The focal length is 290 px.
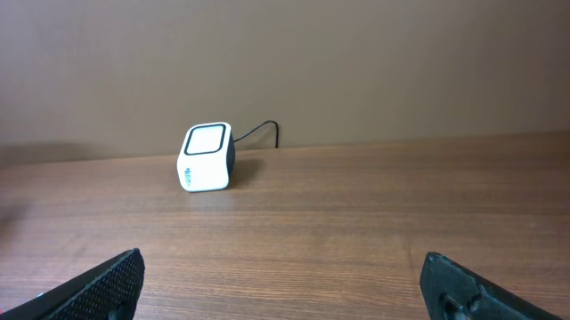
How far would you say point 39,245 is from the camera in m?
0.43

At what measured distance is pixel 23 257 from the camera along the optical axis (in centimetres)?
41.3

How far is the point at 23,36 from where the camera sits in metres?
0.61

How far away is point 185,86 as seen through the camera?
61.1 centimetres

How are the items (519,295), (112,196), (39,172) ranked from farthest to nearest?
(39,172)
(112,196)
(519,295)

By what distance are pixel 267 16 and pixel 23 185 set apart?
660 mm

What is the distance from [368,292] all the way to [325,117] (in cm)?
37.8

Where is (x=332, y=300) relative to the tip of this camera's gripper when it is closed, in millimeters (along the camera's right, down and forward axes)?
(50, 106, 190)

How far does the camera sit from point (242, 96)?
0.60 meters

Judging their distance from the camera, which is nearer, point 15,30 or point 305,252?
point 305,252

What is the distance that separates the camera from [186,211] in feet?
1.53

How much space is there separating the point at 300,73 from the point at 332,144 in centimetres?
16.5

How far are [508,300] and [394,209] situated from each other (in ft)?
1.17

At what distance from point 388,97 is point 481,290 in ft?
1.76

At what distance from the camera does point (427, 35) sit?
1.630 ft

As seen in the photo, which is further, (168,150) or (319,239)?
(168,150)

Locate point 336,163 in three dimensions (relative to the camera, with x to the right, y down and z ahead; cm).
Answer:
(10.2, 0.8, 54.5)

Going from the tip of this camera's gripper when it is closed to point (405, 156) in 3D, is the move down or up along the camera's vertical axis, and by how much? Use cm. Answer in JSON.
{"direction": "up", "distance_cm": 4.1}

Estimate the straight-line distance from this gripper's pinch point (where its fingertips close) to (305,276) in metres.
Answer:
0.24

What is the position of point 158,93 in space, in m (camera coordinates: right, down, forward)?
(-0.269, -0.143, 0.628)

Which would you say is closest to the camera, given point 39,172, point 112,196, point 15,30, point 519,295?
point 519,295

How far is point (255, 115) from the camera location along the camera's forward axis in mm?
619

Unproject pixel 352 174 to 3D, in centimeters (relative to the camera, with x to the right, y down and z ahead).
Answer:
(12.0, 2.7, 49.7)

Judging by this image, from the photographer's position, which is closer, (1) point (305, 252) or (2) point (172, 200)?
(1) point (305, 252)

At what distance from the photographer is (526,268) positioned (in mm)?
289

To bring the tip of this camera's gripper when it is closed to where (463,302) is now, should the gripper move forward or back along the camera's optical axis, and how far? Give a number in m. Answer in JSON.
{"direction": "back", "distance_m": 0.022}

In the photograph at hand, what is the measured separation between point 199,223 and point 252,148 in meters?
0.26
